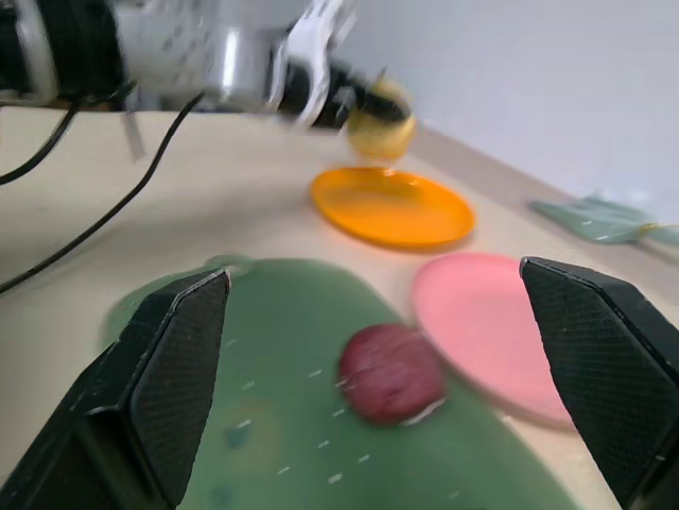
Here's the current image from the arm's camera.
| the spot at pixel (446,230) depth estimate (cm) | 48.6 |
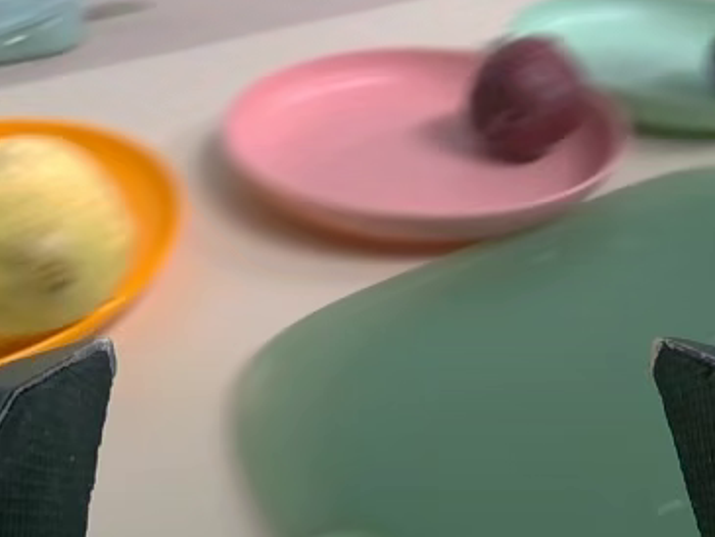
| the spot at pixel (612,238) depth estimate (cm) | 32.9 |
